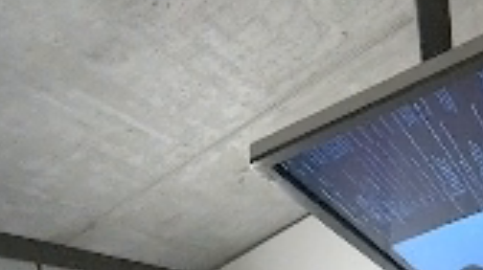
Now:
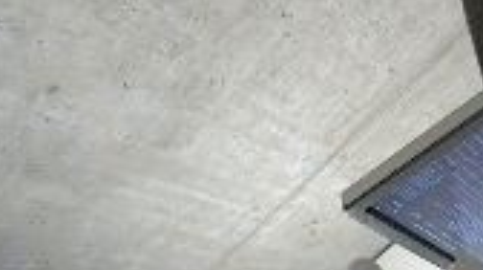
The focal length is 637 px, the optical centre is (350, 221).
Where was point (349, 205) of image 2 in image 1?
[257, 157]
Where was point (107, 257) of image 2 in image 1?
[18, 161]
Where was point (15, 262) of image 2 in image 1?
out of view
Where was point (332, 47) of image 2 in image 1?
out of view
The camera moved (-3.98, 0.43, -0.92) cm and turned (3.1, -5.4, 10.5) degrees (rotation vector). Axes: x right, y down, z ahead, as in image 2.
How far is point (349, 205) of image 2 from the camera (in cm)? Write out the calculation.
Match in image 1: (257, 157)
Lens distortion: small
Without the rotation = (257, 157) rotated by (-3.1, 5.4, -10.5) degrees = (311, 204)
Parallax in x = 311 - 349 = -38 px
Pixels from centre = 311 - 350 = -39 px
Depth = (focal length × move right - pixels from centre × move ahead) / parallax = (637 × (-3.98) - (-39) × (-0.92)) / (-38) = (-2535.26 - 35.88) / (-38) = -2571.14 / (-38) = 67.7 cm
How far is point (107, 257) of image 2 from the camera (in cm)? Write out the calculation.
Match in image 1: (18, 161)
Lens distortion: small, but non-square pixels can throw off triangulation
Estimated depth ≈ 165.4 cm
